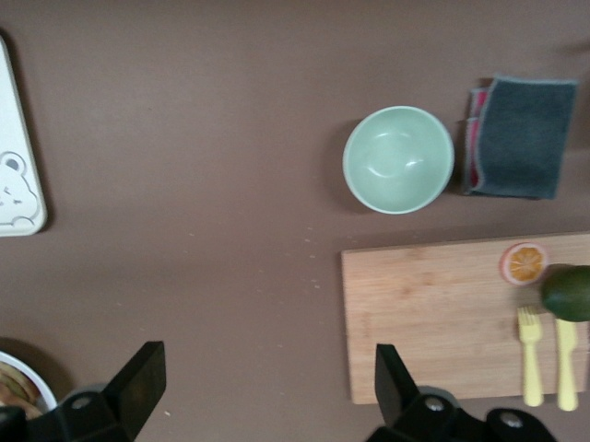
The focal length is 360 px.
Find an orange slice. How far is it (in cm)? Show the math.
Location: (525, 261)
Edges: (500, 263), (548, 263)
Size in the image = 548 - 500 = 48 px
Actual size ≈ 6.1 cm
Depth = focal length * actual size / size in the image = 360 * 6.1 / 48 = 45.8 cm
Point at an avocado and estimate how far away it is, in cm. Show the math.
Location: (566, 287)
Edges: (565, 268), (565, 319)
Size in the image = 319 - 268 = 51 px
Actual size ≈ 6.2 cm
Depth = focal length * actual size / size in the image = 360 * 6.2 / 51 = 43.8 cm
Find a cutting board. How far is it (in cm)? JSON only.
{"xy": [439, 301], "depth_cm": 48.2}
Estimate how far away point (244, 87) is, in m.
0.44
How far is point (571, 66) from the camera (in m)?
0.42
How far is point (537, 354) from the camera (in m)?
0.49
